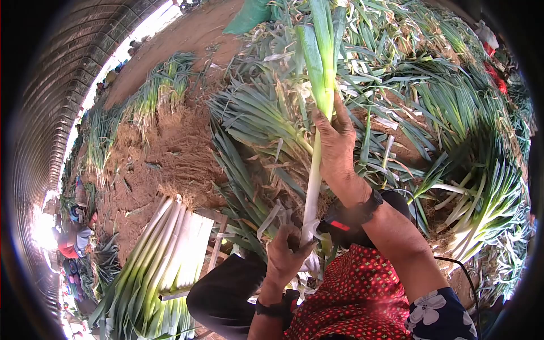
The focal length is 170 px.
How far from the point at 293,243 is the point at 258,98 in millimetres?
747

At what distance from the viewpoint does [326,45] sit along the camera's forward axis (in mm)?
244

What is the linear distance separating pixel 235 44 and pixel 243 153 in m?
1.523

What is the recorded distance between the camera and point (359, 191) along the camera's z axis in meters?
0.248

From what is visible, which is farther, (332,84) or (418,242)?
(332,84)

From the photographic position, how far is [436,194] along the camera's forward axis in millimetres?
604

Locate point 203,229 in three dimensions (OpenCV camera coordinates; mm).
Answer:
(-299, 220, 637)

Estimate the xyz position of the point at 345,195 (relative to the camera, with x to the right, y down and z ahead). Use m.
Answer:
(0.109, 0.032, 0.264)

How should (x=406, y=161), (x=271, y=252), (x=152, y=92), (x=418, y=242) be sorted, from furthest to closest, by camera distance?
(x=152, y=92)
(x=406, y=161)
(x=271, y=252)
(x=418, y=242)

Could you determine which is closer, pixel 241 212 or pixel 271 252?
pixel 271 252

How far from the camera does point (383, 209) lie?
0.793 feet

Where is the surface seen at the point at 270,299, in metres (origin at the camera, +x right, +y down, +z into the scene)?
(-0.013, 0.250, 0.285)

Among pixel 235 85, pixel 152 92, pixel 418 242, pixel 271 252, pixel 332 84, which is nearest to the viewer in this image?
pixel 418 242

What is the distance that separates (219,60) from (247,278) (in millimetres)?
1936

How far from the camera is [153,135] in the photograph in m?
1.375

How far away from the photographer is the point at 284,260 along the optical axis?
30.4cm

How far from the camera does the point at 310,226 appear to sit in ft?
1.115

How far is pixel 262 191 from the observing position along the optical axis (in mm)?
852

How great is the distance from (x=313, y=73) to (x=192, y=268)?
77.3cm

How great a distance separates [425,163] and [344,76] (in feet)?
2.289

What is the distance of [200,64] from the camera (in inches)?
61.91

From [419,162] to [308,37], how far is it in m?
0.861
